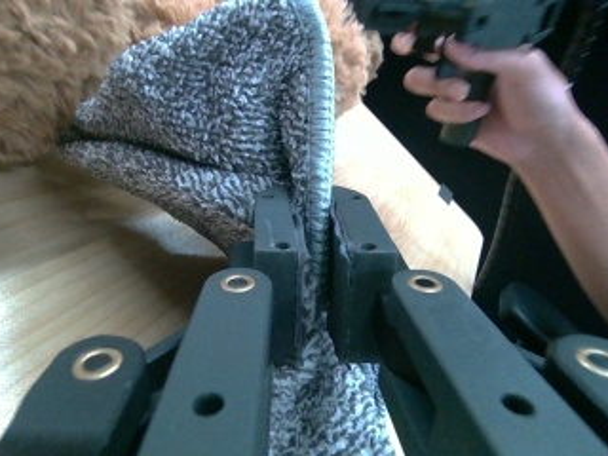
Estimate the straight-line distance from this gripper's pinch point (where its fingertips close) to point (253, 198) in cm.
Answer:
2.4

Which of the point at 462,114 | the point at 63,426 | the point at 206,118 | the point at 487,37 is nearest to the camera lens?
the point at 63,426

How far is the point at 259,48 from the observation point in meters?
0.119

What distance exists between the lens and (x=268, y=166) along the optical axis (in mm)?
126

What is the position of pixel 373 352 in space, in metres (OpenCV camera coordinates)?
(0.015, 0.027, 0.089)

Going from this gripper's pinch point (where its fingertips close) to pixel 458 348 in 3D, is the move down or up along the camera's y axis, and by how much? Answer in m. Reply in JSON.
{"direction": "down", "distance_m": 0.022}

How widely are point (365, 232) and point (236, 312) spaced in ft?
0.118

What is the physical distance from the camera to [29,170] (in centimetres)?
17.5

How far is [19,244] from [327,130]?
0.424ft

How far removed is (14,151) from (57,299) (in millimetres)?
71

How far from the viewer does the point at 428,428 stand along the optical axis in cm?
6.5

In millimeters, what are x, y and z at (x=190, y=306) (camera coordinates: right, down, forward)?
(-53, 37, 189)

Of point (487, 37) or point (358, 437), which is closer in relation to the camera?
point (358, 437)

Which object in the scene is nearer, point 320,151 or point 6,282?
point 320,151

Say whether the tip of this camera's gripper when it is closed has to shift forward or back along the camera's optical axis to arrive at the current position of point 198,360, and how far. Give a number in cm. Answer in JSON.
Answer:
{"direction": "back", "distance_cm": 5.1}

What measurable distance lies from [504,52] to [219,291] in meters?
0.260

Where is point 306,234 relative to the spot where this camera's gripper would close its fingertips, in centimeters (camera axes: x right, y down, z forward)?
(0.2, 0.6, -0.6)

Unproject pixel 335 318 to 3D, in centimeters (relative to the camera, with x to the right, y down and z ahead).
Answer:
(0.7, 2.0, 9.3)

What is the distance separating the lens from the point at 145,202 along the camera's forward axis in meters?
0.208

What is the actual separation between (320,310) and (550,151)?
259 mm

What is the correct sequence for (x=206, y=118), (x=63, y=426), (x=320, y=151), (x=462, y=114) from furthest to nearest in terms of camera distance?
(x=462, y=114) → (x=206, y=118) → (x=320, y=151) → (x=63, y=426)

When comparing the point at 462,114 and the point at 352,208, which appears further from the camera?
the point at 462,114

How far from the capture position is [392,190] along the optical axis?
43.9cm

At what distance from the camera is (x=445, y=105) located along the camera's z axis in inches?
11.79

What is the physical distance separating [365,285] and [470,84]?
0.248 m

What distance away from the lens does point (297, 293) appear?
8.7 cm

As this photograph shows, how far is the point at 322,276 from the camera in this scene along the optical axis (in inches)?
3.98
